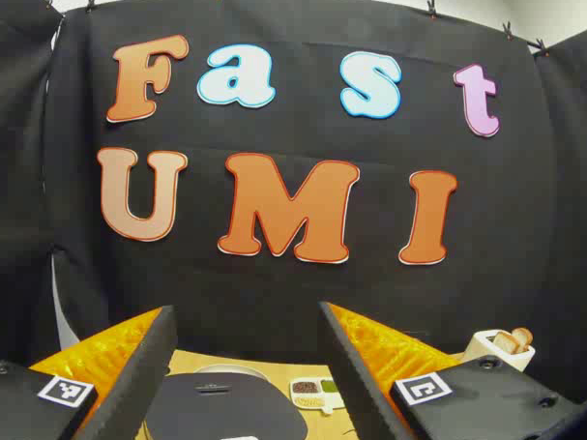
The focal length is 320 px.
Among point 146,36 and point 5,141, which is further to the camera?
point 146,36

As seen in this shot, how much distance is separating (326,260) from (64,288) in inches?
37.41

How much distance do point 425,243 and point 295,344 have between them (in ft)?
1.66

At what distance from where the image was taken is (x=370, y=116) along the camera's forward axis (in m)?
0.83

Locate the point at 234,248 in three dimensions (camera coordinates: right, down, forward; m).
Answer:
(-0.164, 0.092, 0.857)

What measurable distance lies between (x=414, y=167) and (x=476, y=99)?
37.8 centimetres

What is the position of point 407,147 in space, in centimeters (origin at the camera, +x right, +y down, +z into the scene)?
(33.7, -22.4, 82.9)

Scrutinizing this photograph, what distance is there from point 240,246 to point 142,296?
39.9 cm

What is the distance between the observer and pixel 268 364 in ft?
2.78

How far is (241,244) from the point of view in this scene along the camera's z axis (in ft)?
2.81

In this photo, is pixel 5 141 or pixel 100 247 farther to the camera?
pixel 100 247

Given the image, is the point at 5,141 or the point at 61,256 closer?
the point at 5,141

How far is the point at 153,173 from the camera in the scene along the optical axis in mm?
857

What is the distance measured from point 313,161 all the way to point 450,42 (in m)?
0.71

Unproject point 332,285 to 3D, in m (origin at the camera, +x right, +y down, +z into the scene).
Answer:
(0.113, 0.214, 0.861)

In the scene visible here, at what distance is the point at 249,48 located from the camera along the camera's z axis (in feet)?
2.67

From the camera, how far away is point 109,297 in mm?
968

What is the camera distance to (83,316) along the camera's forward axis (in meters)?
0.95

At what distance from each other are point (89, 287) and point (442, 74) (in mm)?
1497

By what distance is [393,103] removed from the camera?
2.698 ft

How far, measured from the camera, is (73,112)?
32.85 inches
